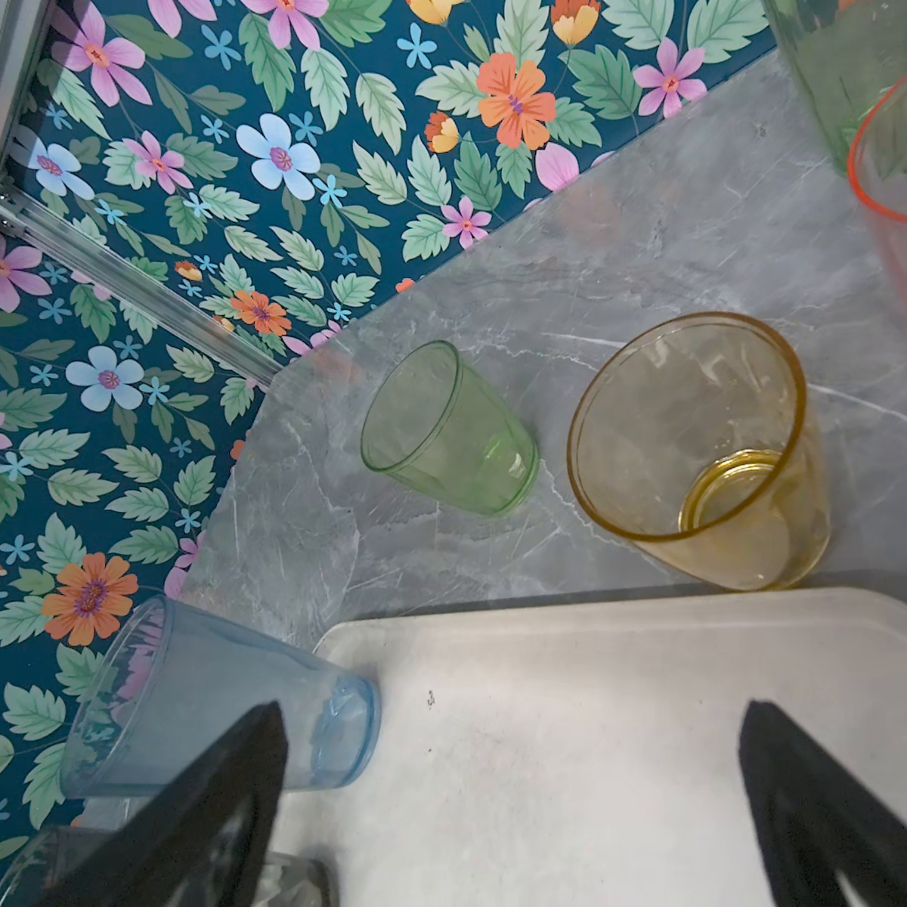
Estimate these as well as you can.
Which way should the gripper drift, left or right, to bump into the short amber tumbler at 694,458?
Right.
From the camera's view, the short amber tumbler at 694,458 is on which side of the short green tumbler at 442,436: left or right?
Right.
